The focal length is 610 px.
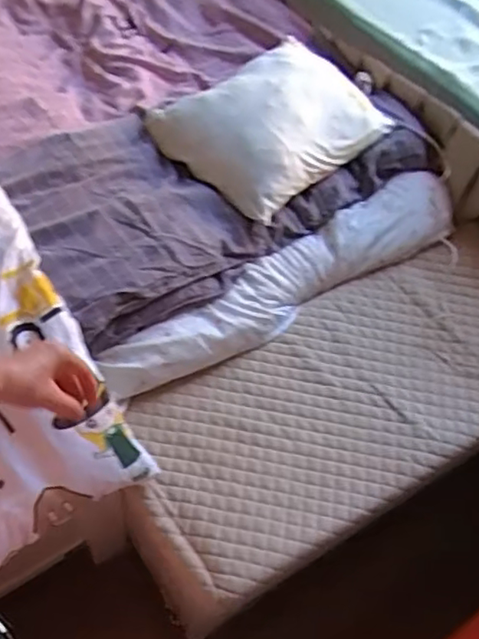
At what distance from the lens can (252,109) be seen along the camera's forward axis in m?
1.184

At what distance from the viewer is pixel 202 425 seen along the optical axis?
3.213 ft

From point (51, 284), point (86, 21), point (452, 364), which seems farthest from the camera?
point (86, 21)

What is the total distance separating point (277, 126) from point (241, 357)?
0.429 metres

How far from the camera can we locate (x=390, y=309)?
1166 millimetres

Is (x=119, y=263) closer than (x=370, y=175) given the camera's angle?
Yes

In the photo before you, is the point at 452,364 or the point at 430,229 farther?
the point at 430,229

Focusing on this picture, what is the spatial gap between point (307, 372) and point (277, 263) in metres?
0.210

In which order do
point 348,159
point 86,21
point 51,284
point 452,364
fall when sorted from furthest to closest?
point 86,21, point 348,159, point 452,364, point 51,284

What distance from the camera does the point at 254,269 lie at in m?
1.112

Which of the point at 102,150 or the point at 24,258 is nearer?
the point at 24,258

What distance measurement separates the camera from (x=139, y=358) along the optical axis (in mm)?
970

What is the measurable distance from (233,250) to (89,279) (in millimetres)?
266

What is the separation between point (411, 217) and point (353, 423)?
1.444ft

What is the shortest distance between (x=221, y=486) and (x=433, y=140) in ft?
2.539

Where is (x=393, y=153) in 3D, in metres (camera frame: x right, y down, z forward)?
(0.284, -0.303, 1.254)

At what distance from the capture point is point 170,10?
1461mm

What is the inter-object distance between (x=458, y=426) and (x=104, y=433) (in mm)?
583

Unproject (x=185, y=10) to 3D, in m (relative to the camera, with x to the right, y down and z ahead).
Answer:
(-0.128, -0.668, 1.454)

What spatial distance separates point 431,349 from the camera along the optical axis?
3.698 ft

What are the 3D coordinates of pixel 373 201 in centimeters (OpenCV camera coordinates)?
(24.7, -21.4, 123.8)

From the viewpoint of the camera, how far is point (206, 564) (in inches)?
33.78

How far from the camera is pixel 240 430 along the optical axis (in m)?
0.986
